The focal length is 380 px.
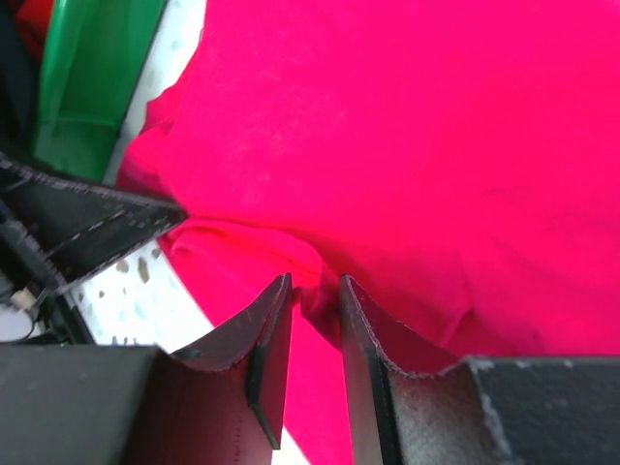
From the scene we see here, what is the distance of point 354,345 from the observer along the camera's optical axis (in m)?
0.099

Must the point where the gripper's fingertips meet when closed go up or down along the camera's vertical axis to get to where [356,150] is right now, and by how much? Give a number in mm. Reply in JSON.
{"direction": "up", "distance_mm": 57}

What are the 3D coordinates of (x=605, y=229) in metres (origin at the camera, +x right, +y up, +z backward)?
(0.091, 0.003, -0.119)

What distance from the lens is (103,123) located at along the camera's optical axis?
10.96 inches

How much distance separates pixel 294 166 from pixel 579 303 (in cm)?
13.0

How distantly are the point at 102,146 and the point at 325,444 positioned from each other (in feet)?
0.882

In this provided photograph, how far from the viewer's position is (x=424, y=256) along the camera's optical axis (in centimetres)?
15.2

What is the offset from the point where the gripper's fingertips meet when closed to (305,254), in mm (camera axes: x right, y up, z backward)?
(-4, 10, -32)

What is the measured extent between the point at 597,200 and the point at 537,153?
0.024 metres

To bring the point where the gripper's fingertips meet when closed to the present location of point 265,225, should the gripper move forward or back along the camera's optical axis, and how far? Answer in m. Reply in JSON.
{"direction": "forward", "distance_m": 0.050}

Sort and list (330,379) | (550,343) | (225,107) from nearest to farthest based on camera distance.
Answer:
(550,343) < (330,379) < (225,107)

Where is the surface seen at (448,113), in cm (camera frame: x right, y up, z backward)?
(5.0, 4.7, -14.4)

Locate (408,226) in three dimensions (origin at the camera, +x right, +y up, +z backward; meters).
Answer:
(0.037, 0.005, -0.156)

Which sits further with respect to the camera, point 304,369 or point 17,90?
point 17,90

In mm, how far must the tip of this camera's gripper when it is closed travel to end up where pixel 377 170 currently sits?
56

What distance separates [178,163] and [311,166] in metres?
0.095

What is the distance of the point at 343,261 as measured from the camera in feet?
0.569

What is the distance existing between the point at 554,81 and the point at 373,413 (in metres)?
0.120

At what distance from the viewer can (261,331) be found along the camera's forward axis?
8.9 centimetres

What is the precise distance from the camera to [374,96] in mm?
163

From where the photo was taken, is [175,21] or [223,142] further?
[175,21]

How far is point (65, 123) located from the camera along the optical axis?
0.845 ft

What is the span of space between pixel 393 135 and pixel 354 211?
1.43 inches

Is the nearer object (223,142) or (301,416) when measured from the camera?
(301,416)

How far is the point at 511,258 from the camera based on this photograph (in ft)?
0.440

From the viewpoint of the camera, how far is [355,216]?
16.9 centimetres

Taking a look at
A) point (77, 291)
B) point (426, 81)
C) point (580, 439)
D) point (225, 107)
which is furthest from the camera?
point (77, 291)
